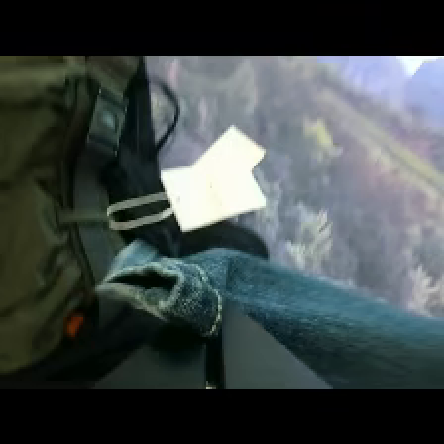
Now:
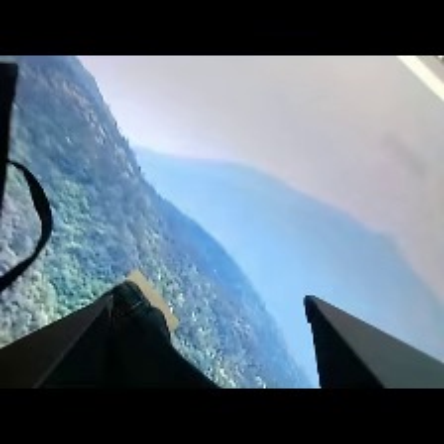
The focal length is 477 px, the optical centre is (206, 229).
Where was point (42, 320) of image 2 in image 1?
[191, 152]
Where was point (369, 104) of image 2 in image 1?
out of view
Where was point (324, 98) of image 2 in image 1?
out of view
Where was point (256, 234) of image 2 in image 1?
[317, 83]
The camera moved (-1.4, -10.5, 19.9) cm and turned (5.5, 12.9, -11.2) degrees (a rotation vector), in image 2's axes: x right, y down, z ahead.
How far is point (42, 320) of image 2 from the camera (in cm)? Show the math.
In image 1: (191, 152)
Lens distortion: small
Without the rotation = (191, 152) rotated by (-5.5, -12.9, 11.2) degrees = (94, 185)
Disparity in y = 185 - 320 = -135 px
Pixels from centre = 185 - 229 = -44 px
Depth = (focal length · move down - pixels from centre · move ahead) / disparity = (477 · (-10.5) - (-44) · 19.9) / (-135) = (-5008.5 - (-875.6)) / (-135) = -4132.9 / (-135) = 30.6 cm
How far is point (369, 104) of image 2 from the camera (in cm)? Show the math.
In image 1: out of view, so can't triangulate
Depth by eye ≈ 48.7 cm
